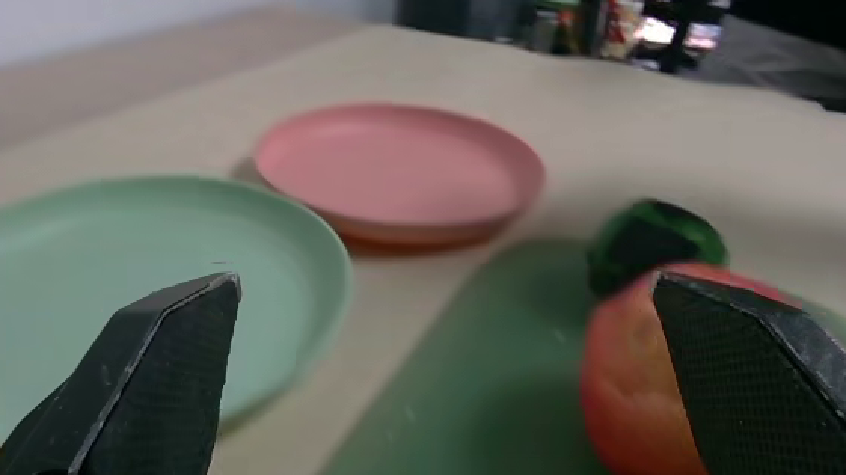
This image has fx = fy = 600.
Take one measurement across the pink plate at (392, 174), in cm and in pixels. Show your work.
Physical size ≈ 18.0 cm
Edges: (261, 174), (543, 174)
Size in pixels = 543 - 261 = 282 px
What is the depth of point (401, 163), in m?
0.414
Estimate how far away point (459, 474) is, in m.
0.205
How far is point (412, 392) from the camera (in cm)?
23.6
